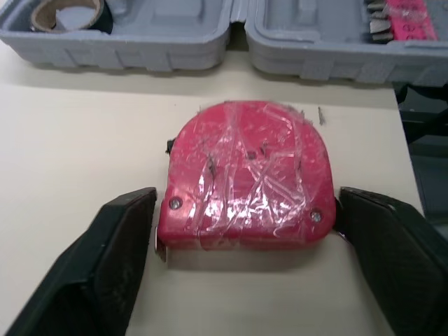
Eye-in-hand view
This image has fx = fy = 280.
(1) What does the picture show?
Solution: A red tape measure covered in clear tape sits on a pale surface between two gripper fingers, with an open plastic case behind it.
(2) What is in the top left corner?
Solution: A roll of tape
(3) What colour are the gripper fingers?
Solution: Black
(4) How broad is the red tape measure at [245, 175] in m? No need to be exact. Format: JSON
Solution: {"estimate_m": 0.05}
(5) So how far away from us is the red tape measure at [245, 175] in this picture in m? No need to be exact. Format: JSON
Solution: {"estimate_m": 0.09}
